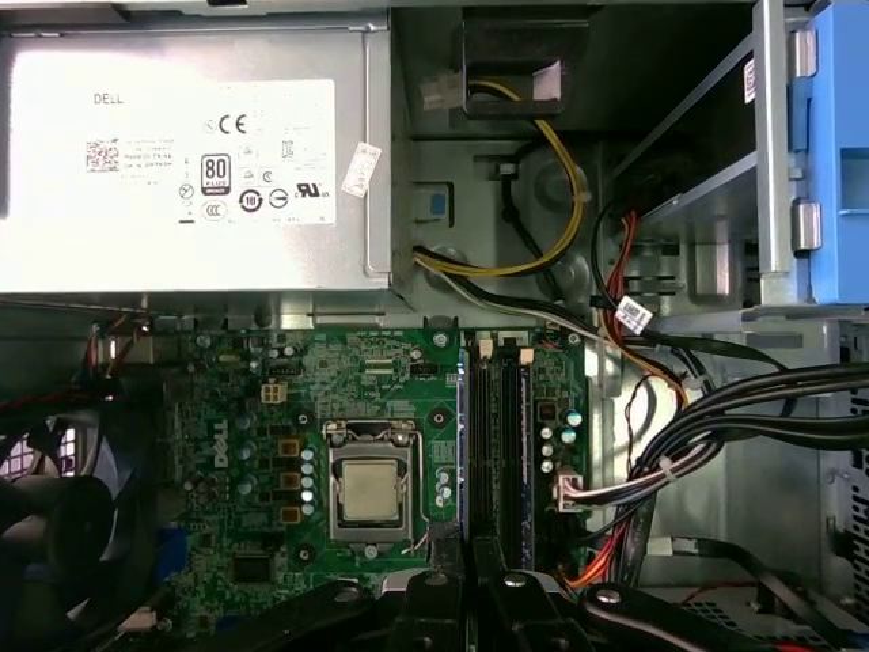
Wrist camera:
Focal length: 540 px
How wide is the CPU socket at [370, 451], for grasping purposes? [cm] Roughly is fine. About 4 centimeters.
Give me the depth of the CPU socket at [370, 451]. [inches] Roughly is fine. About 11 inches.
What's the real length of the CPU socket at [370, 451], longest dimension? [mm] About 66 millimeters.
